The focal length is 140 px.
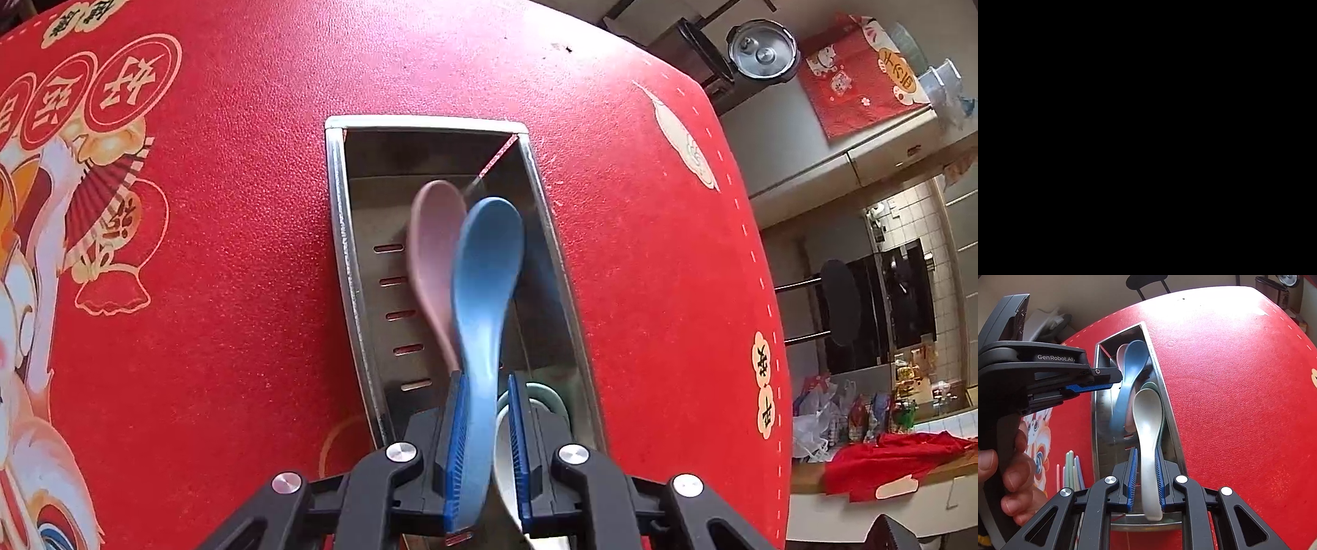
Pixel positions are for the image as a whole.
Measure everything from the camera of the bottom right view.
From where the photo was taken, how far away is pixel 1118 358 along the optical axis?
0.727ft

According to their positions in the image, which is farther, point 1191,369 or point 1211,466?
point 1191,369

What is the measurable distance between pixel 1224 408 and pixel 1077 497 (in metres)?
0.170

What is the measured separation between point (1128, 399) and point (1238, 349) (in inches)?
7.20

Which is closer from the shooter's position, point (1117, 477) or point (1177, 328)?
point (1117, 477)

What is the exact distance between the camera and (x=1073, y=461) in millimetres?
202

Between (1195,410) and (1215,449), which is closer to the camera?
(1215,449)

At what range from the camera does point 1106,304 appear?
0.842 m

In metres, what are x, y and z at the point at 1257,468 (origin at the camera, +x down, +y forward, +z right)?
(0.060, 0.117, 0.122)

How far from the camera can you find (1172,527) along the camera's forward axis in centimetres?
9.4

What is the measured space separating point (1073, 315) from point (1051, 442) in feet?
3.671

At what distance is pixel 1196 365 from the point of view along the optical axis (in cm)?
19.3

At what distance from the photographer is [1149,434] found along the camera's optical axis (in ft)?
0.420

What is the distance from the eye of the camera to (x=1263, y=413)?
0.443 ft

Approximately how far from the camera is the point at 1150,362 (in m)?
0.190

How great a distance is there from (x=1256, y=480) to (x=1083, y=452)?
23.7cm

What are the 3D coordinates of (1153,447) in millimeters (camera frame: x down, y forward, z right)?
(29, 119, 5)
